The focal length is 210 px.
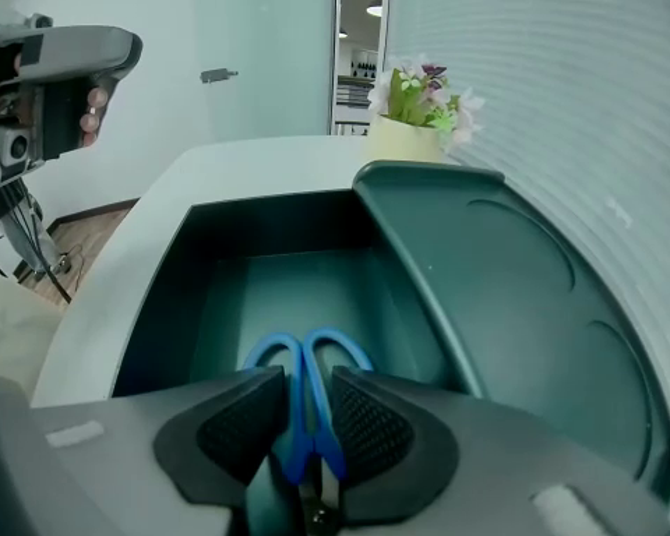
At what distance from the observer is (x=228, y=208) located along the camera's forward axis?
0.141m

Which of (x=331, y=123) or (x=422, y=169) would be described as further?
(x=331, y=123)

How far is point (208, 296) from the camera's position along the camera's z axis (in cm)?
14.9

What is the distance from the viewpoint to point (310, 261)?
7.08 inches

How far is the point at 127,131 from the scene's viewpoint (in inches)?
36.20

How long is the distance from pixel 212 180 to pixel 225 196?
66 mm

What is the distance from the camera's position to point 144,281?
148mm

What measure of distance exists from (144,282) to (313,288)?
0.517 feet

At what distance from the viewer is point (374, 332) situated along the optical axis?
146 mm

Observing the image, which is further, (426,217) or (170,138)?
(170,138)

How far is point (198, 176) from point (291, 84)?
1425 millimetres

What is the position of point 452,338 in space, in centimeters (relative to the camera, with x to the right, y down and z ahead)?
(4.8, 2.8, 8.0)

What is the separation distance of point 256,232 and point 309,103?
5.460 ft

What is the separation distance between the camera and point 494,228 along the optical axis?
13.5 centimetres

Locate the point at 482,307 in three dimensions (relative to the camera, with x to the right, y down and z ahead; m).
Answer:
(0.071, 0.019, 0.093)

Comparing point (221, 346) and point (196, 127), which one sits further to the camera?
point (196, 127)

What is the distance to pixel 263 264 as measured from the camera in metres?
0.173
